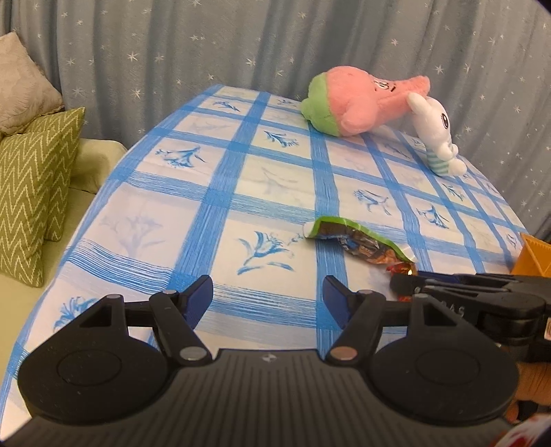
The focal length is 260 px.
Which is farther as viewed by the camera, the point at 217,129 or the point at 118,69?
the point at 118,69

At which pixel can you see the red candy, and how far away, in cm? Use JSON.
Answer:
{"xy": [401, 267], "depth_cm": 20.8}

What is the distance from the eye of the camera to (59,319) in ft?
0.41

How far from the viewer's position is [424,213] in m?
0.32

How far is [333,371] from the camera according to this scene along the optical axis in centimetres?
5.3

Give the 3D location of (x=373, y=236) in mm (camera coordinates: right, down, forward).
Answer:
(95, 17, 219)

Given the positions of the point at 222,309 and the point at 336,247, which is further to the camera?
the point at 336,247

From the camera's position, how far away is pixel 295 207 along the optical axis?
26.8 centimetres

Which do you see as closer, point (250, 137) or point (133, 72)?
point (250, 137)

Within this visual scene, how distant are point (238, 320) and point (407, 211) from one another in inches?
10.32

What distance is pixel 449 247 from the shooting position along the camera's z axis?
0.27 metres

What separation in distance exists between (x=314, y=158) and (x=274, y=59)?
37.9cm

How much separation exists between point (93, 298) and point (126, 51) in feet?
2.22

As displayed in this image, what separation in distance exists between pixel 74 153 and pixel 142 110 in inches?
9.41

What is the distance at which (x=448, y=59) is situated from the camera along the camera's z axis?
1.529 ft

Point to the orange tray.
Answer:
(536, 256)

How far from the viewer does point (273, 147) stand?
35.4 centimetres

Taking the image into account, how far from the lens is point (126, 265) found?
0.18 m

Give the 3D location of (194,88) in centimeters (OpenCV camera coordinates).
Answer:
(-20.2, -35.2, 62.0)
